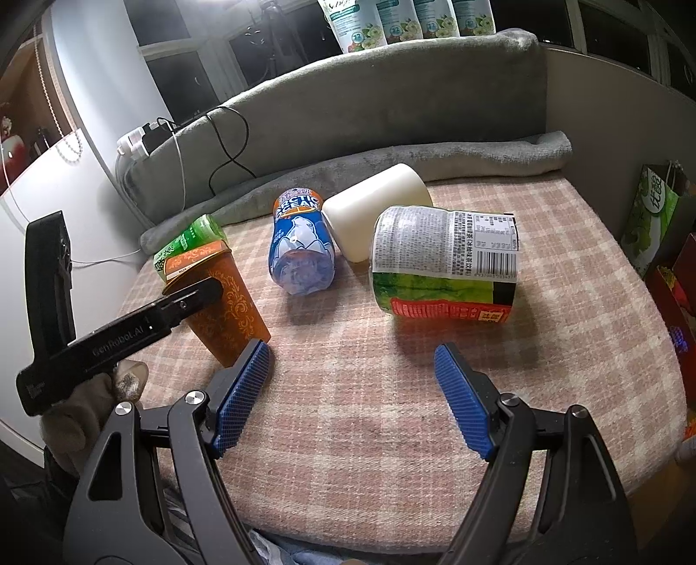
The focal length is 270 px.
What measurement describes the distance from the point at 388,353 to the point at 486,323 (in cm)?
8.0

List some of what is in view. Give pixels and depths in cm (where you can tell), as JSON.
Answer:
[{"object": "labelled clear cup", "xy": [444, 265]}, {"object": "blue Arctic Ocean can", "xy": [300, 244], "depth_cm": 22.6}, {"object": "white cup", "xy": [374, 213]}, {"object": "cloth", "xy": [392, 413], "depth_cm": 16.3}]

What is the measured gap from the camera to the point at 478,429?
6.7 centimetres

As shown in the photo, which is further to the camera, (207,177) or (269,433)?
(207,177)

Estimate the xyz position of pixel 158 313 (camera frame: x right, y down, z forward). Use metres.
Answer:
(-0.099, 0.020, 0.113)

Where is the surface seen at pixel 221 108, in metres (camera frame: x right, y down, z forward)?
(-0.201, -0.260, 0.327)

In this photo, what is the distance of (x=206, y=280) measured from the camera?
16.6cm

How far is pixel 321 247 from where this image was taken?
0.233 meters

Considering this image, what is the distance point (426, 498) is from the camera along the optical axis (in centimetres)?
11.6

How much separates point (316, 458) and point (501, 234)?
191mm

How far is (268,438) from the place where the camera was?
0.563ft

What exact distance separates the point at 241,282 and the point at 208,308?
0.113ft

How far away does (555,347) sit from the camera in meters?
0.149

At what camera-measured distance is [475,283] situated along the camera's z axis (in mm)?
147

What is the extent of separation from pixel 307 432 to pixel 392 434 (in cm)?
6.2

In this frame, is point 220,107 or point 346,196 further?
point 220,107

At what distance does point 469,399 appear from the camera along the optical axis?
0.077 metres

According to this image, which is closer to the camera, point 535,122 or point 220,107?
point 535,122
